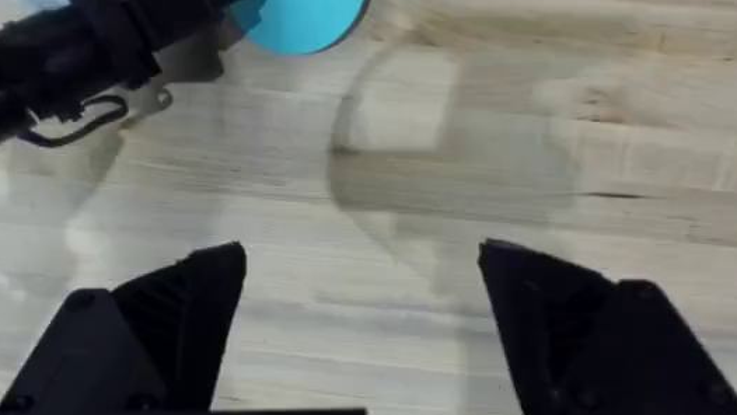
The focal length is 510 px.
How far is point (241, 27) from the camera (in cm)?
39.8
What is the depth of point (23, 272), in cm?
46.9
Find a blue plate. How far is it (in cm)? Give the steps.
Location: (304, 9)
Edge pixels: (261, 15), (362, 15)
Size in pixels = 362 − 261 = 101 px
True size ≈ 7.7 cm
Distance from the camera = focal length × true size ÷ size in pixels = 510 × 7.7 ÷ 101 = 38.9 cm
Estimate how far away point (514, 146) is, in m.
0.42
